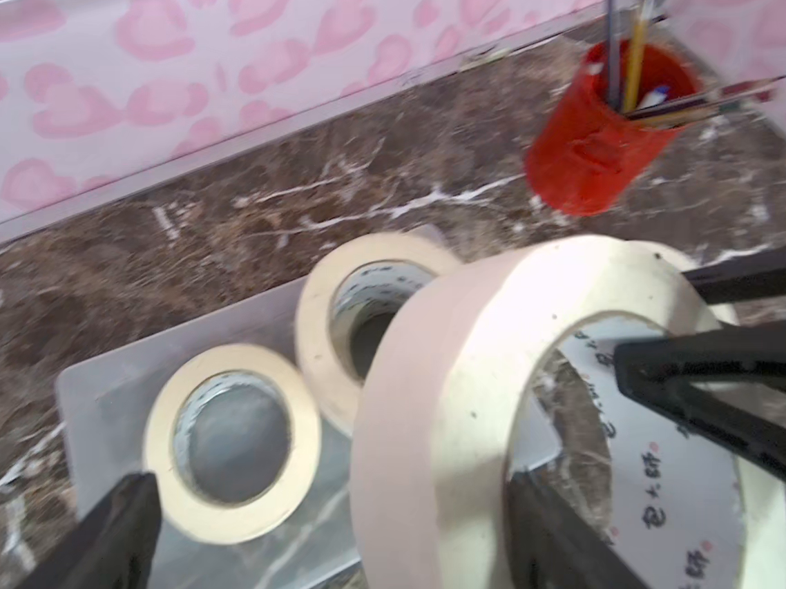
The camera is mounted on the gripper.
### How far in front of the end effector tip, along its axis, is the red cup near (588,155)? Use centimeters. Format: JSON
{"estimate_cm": 30.5}

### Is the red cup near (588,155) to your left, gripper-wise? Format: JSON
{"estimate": false}

